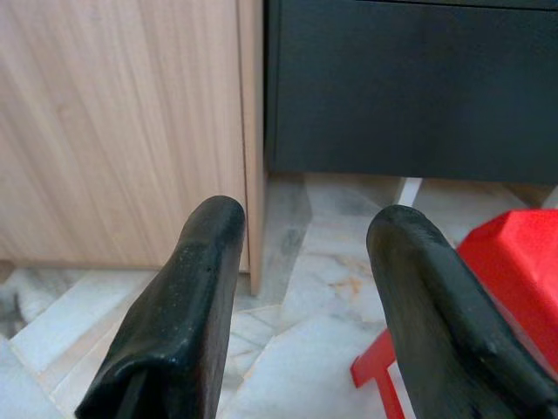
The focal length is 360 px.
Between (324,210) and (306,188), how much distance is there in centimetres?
10.8

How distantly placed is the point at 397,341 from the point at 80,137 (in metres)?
0.544

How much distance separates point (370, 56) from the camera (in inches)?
22.89

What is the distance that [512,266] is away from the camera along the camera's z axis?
0.309m

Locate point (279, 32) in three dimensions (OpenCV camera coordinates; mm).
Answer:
(-4, -278, 558)

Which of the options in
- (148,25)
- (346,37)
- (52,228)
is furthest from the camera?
(52,228)

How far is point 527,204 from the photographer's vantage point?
3.456 feet

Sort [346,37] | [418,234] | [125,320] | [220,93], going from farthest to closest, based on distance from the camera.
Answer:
[346,37] > [220,93] > [418,234] > [125,320]

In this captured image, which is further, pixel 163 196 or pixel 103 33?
pixel 163 196

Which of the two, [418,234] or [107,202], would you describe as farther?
[107,202]

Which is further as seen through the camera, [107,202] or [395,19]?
[107,202]

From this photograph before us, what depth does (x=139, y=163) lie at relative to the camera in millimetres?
538

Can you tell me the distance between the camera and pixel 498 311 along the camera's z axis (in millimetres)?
61

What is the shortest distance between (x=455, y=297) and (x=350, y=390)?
2.215 feet

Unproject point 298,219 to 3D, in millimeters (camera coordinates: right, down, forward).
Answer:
(45, 28, 974)

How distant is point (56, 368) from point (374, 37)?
0.809m

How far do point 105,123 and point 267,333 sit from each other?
0.490 m

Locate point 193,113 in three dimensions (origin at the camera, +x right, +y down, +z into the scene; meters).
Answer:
(-0.119, -0.129, 0.476)

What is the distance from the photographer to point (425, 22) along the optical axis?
544 mm

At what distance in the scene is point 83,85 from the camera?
1.485ft

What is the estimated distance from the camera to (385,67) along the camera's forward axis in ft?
1.948

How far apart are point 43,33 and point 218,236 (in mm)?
470

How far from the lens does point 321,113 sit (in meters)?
0.657
